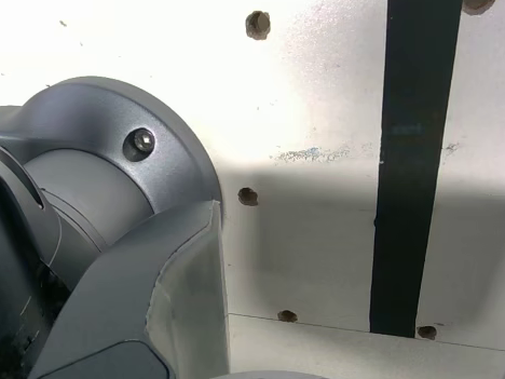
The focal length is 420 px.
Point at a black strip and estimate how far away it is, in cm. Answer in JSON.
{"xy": [423, 22], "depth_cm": 12.5}
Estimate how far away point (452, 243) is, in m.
0.163
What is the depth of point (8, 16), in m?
0.168
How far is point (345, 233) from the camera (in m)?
0.176
